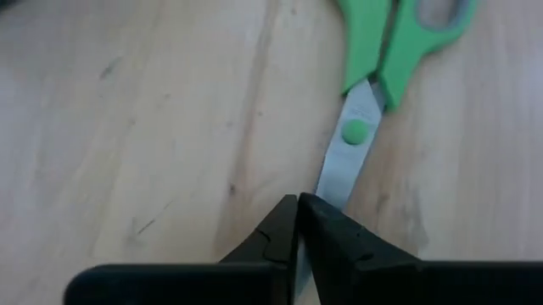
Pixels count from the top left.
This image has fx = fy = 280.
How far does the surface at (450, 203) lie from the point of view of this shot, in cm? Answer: 11
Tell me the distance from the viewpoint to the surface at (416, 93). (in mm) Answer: 119
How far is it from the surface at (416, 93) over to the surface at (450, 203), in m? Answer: 0.05
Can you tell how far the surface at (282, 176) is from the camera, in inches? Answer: 5
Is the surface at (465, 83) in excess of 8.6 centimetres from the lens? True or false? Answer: true
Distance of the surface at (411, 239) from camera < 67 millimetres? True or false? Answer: false
